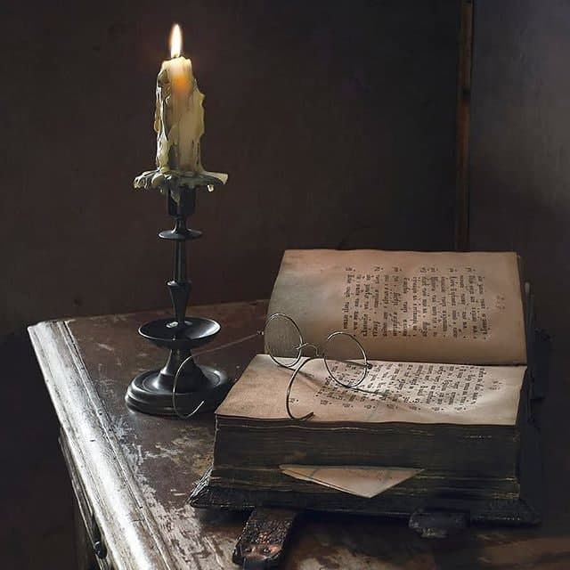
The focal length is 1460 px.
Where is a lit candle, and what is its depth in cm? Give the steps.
Position in the image: (179, 111)
Endpoints: (175, 24), (183, 170)
Size in the image = sqrt((183 - 175)^2 + (170 - 24)^2) = 146 px
True size: about 11.6 cm
Distance = focal length * true size / size in the image = 1460 * 11.6 / 146 = 116.0 cm
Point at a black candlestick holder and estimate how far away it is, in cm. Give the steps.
Position in the image: (178, 326)
Endpoints: (178, 173), (178, 413)
Size in the image = 413 - 173 = 240 px
True size: about 20.0 cm
Distance = focal length * true size / size in the image = 1460 * 20.0 / 240 = 121.7 cm
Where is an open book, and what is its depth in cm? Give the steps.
Position in the image: (405, 384)
Endpoints: (215, 440), (523, 330)
Size in the image = sqrt((523 - 215)^2 + (440 - 330)^2) = 327 px
True size: about 23.7 cm
Distance = focal length * true size / size in the image = 1460 * 23.7 / 327 = 105.8 cm
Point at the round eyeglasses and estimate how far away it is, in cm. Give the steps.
Position in the image: (298, 355)
Endpoints: (179, 368), (364, 352)
Size in the image = sqrt((364 - 179)^2 + (368 - 352)^2) = 186 px
True size: about 14.9 cm
Distance = focal length * true size / size in the image = 1460 * 14.9 / 186 = 117.0 cm
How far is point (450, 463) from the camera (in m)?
1.001
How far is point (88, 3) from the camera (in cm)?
151.2
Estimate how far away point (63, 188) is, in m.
1.556
